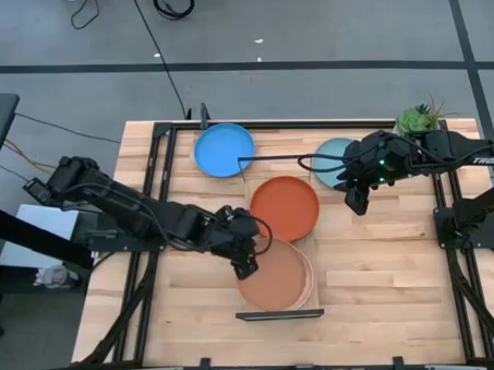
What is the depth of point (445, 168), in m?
0.620
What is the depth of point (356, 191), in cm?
70.4
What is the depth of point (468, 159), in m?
0.623
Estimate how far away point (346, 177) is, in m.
0.817
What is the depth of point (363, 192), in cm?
71.8
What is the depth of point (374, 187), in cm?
74.4
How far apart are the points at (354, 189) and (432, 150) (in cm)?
16.8
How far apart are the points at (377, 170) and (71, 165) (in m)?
0.608
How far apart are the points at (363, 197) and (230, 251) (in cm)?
28.8
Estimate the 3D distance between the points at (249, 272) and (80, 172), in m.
0.403
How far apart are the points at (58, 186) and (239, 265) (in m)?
0.396
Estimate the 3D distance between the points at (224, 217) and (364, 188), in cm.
34.8
